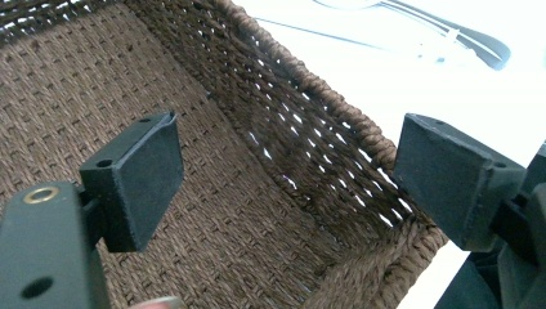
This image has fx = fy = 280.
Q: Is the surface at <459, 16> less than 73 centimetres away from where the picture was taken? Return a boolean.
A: True
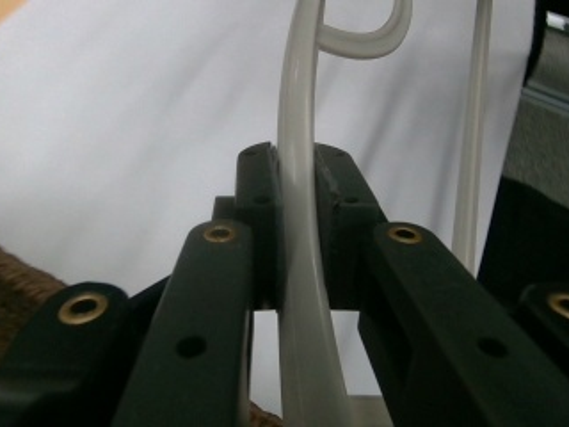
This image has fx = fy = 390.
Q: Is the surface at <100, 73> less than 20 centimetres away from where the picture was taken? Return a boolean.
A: False
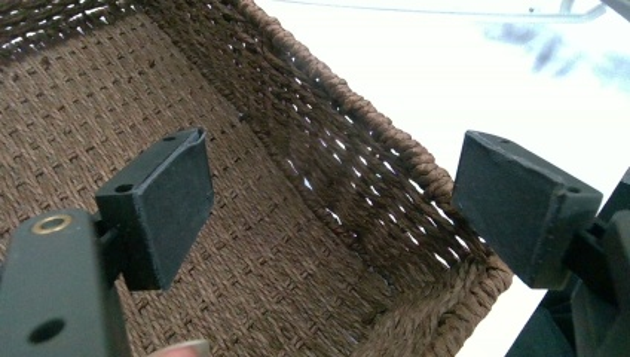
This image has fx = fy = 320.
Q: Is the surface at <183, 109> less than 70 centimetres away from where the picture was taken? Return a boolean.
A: True
